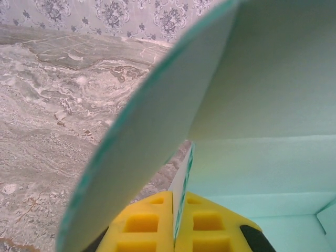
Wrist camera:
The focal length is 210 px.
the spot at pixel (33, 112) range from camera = 9.6 inches
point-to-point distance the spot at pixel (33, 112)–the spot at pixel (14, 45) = 7.6 inches
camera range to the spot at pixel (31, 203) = 6.7 inches
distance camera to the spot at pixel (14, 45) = 13.7 inches
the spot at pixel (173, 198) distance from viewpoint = 3.2 inches
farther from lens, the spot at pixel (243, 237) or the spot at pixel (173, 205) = the spot at pixel (173, 205)
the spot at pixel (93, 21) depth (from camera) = 16.5 inches
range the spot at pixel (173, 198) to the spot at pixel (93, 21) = 17.6 inches
